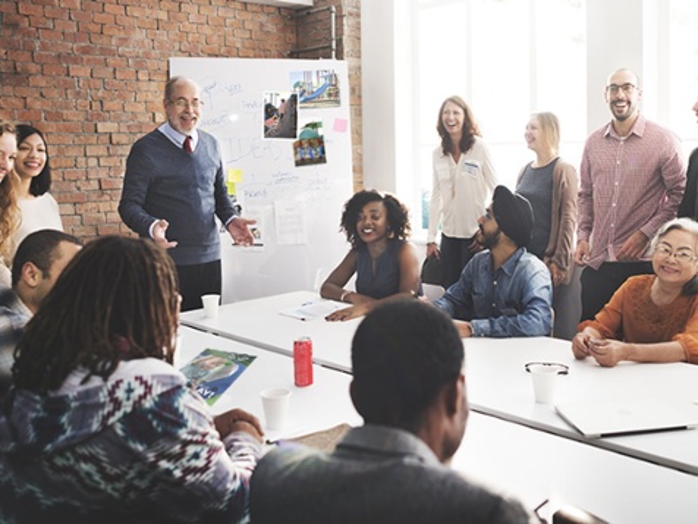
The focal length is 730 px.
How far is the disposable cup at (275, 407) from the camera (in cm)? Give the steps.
Opposite edges: (275, 388), (275, 431)
Real size ≈ 12.0 cm
Apparent size = 431 - 388 = 43 px
Distance from the camera = focal length × real size / apparent size = 730 × 12.0 / 43 = 203.7 cm
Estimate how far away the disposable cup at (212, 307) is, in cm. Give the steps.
Opposite edges: (211, 294), (210, 318)
Real size ≈ 11.8 cm
Apparent size = √((211 - 210)² + (318 - 294)²) = 24 px
Distance from the camera = focal length × real size / apparent size = 730 × 11.8 / 24 = 358.9 cm
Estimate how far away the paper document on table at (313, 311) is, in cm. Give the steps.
Opposite edges: (282, 314), (344, 303)
Real size ≈ 31.1 cm
Apparent size = √((344 - 282)² + (314 - 303)²) = 63 px
Distance from the camera = focal length × real size / apparent size = 730 × 31.1 / 63 = 360.4 cm
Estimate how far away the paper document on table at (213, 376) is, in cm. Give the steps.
Opposite edges: (207, 404), (256, 356)
Real size ≈ 24.0 cm
Apparent size = √((256 - 207)² + (404 - 356)²) = 69 px
Distance from the camera = focal length × real size / apparent size = 730 × 24.0 / 69 = 253.9 cm
